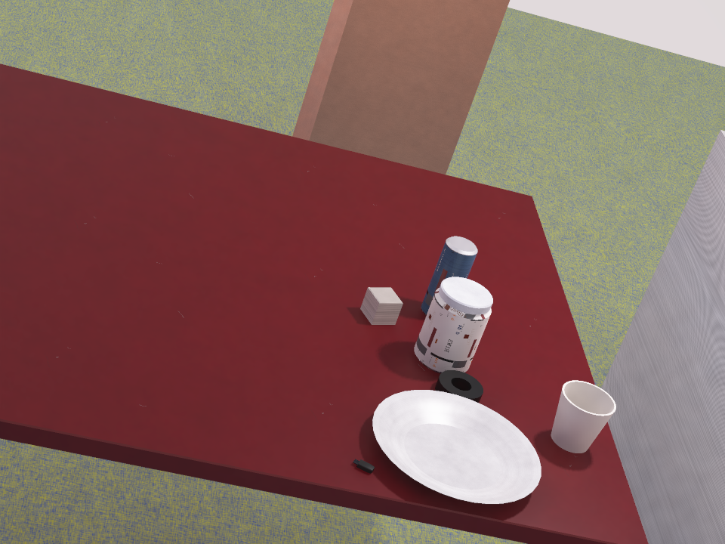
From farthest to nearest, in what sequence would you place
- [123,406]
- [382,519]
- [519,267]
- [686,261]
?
[382,519] > [686,261] > [519,267] > [123,406]

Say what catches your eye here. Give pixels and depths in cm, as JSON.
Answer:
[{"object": "cup", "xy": [581, 415], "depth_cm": 213.0}, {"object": "plate", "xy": [457, 446], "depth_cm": 208.9}]

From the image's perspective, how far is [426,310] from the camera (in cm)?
237.8

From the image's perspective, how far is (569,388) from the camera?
7.174 ft

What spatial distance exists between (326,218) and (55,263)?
54.9 centimetres

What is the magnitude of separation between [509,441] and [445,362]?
17.6 centimetres

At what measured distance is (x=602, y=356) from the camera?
414.9cm

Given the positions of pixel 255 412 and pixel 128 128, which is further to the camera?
pixel 128 128

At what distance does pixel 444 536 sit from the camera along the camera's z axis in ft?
10.664

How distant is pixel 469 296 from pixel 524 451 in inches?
9.94

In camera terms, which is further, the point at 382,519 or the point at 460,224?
the point at 382,519

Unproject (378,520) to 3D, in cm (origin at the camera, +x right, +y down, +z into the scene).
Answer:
(3.5, 53.9, 322.9)

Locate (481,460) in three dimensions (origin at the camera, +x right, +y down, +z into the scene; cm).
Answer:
(16.6, 26.3, 207.9)

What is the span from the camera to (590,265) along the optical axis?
4.620 metres

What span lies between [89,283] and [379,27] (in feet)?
5.915

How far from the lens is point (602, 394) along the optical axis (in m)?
2.189

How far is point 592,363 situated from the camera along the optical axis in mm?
4096

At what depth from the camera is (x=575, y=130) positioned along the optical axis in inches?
219.09
